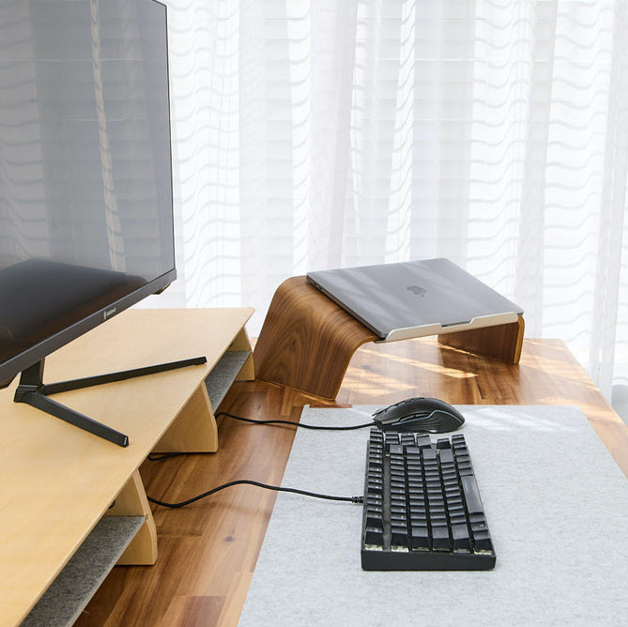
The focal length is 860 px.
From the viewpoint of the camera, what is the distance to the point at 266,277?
241 centimetres

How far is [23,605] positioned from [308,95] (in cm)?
189

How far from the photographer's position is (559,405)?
1366 mm

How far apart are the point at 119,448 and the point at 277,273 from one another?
4.99 ft

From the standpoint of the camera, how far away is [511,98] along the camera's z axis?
2.28 metres

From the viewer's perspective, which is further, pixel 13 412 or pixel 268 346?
pixel 268 346

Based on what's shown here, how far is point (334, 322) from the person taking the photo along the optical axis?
1449 millimetres

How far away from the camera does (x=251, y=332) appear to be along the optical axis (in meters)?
2.40

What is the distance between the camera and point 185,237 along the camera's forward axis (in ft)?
7.87

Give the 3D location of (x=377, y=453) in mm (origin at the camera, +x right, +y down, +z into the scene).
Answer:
(81, 177, 1081)

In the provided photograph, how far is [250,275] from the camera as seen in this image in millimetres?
2395

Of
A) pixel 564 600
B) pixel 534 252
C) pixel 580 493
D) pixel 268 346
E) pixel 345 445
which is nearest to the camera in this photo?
pixel 564 600

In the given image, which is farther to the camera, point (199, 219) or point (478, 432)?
point (199, 219)

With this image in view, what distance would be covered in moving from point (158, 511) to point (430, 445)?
0.36m

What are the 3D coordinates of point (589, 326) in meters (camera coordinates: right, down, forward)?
(0.78, 0.04, 2.42)

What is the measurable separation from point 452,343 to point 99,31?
3.15 ft

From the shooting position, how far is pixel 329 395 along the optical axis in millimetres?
1424

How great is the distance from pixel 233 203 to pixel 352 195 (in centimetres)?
33

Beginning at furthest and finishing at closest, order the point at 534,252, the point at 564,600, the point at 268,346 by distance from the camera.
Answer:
the point at 534,252, the point at 268,346, the point at 564,600

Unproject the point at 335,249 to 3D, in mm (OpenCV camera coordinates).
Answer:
(59, -173, 2331)

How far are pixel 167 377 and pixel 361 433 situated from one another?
0.29 meters

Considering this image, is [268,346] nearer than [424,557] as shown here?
No

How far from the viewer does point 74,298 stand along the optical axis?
41.1 inches
